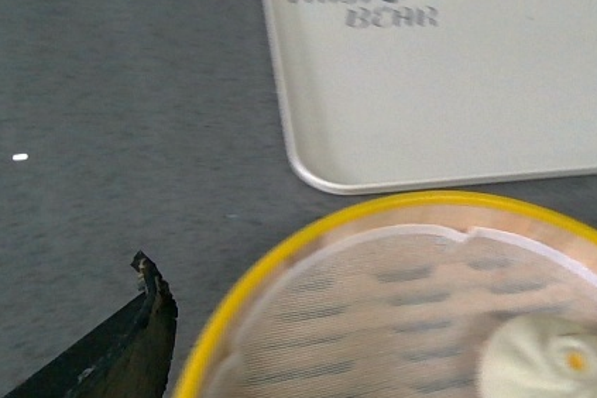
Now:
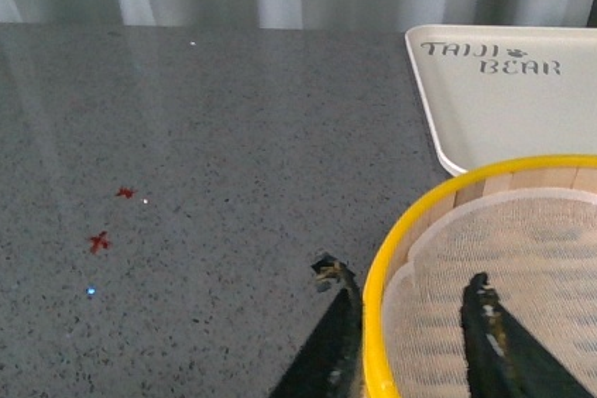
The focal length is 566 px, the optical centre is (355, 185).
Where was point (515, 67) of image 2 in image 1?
[387, 16]
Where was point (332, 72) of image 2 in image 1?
[177, 32]
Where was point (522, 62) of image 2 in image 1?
[395, 10]
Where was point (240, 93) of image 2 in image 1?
[62, 69]
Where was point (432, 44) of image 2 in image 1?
out of view
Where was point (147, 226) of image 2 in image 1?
out of view
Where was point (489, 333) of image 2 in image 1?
on the gripper
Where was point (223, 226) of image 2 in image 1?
[33, 273]
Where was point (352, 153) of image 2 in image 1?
[194, 152]
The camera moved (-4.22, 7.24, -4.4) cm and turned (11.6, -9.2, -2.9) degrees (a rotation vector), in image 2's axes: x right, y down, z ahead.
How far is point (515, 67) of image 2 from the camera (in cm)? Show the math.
Match in image 1: (387, 16)
Lens distortion: small
Without the rotation = (387, 16) rotated by (-11.6, 9.2, 2.9) degrees = (483, 137)
Parallax in y = 137 − 67 = 70 px
Pixels from centre = 137 − 185 = -48 px
Depth = (focal length × move down − pixels from centre × move ahead) / parallax = (566 × 7.24 − (-48) × (-4.4)) / 70 = (4097.84 − 211.2) / 70 = 3886.64 / 70 = 55.5 cm
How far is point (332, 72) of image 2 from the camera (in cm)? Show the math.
Match in image 1: (177, 32)
Lens distortion: small
Without the rotation = (177, 32) rotated by (-11.6, 9.2, 2.9) degrees = (282, 148)
Parallax in y = 148 − 72 = 76 px
Pixels from centre = 148 − 185 = -37 px
Depth = (focal length × move down − pixels from centre × move ahead) / parallax = (566 × 7.24 − (-37) × (-4.4)) / 76 = (4097.84 − 162.8) / 76 = 3935.04 / 76 = 51.8 cm
